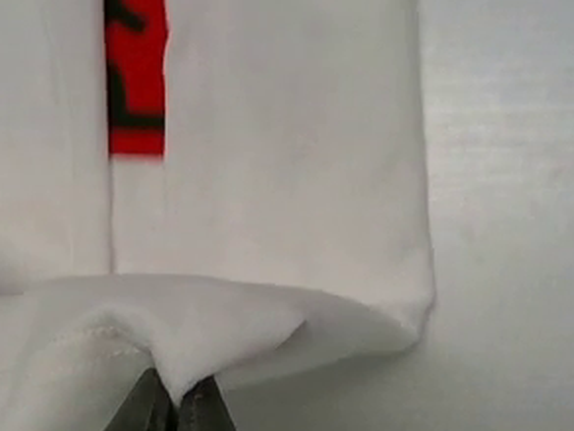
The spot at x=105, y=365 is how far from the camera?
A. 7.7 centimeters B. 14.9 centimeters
B
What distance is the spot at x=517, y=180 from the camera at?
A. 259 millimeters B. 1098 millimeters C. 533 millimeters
A
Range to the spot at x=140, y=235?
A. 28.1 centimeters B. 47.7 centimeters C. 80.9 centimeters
A
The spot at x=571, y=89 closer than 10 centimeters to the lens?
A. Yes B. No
B
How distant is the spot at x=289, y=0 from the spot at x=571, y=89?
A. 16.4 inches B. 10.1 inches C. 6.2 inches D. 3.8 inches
D
